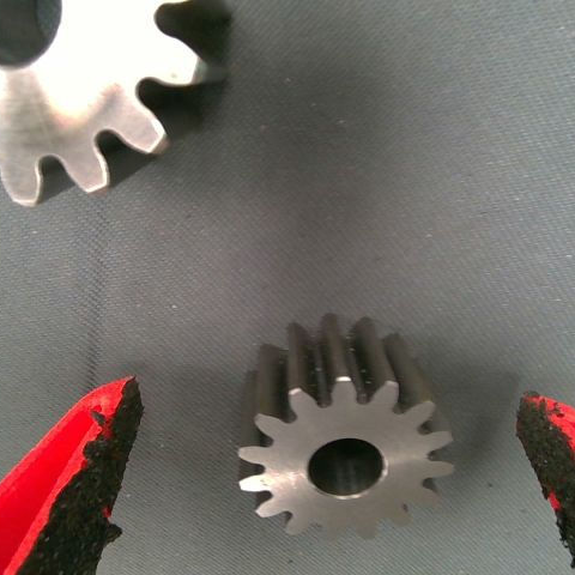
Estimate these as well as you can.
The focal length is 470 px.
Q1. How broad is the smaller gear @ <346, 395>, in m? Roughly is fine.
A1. 0.04 m, roughly.

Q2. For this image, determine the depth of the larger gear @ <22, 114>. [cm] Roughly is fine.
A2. 6 cm from the camera.

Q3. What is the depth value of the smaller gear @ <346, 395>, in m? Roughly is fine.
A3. I'd say 0.08 m.

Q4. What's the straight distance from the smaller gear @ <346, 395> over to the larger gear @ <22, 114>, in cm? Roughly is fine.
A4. 7 cm

